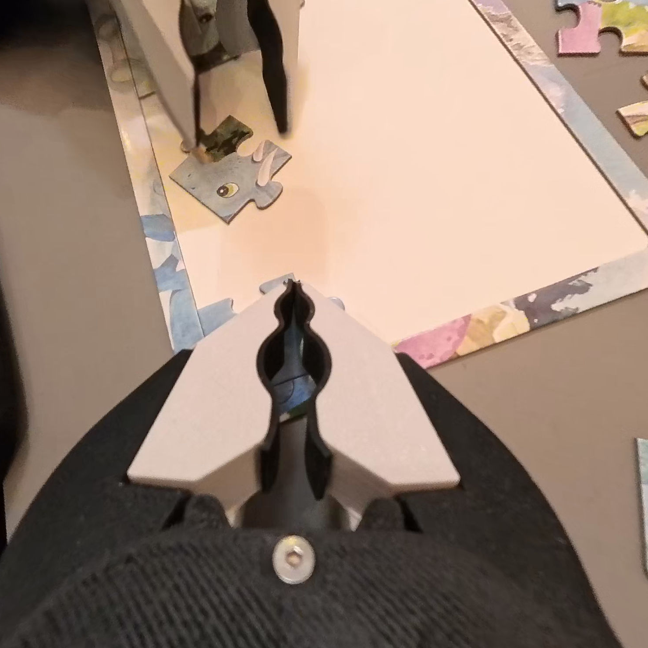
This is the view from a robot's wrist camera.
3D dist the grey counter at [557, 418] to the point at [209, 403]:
5.0 inches
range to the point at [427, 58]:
7.3 inches
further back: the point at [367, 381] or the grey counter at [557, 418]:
The grey counter at [557, 418]
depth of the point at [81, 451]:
2.6 inches
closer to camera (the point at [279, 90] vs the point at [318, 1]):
The point at [279, 90]
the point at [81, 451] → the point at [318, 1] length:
10.1 inches
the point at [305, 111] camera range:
7.1 inches
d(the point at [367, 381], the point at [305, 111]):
6.2 inches
